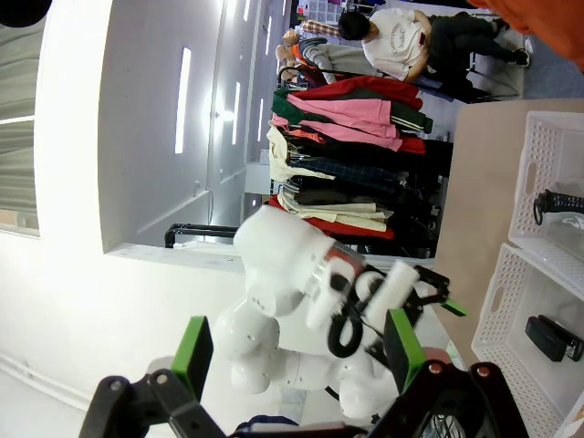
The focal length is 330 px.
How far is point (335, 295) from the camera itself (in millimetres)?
384

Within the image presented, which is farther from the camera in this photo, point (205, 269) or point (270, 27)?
point (270, 27)

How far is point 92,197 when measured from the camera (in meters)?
1.84

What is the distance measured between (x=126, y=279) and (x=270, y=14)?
587.9 centimetres

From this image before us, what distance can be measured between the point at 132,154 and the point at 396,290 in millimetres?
2346

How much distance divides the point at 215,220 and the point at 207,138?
1.05m

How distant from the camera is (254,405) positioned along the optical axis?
1.82 m

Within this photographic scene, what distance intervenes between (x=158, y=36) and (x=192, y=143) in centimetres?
124.2

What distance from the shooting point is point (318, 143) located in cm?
177.7

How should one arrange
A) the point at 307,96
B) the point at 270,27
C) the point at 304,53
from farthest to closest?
the point at 270,27 → the point at 304,53 → the point at 307,96

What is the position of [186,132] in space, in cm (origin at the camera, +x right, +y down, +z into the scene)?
(-107.2, -90.7, 311.7)

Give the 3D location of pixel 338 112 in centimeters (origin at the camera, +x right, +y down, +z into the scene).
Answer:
(23.3, -58.1, 166.5)

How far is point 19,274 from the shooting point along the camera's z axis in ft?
6.50

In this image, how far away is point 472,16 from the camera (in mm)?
1386

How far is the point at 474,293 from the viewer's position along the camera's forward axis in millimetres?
676

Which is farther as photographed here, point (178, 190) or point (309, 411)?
point (178, 190)

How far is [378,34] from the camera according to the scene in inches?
67.13

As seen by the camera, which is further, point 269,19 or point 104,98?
point 269,19

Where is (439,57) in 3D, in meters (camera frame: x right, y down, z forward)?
(0.829, -0.946, 1.593)

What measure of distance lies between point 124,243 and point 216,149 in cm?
210.9

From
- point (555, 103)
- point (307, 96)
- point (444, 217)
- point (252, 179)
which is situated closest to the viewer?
point (555, 103)

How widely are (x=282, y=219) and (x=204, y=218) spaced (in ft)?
11.47

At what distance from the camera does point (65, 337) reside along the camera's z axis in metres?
2.06
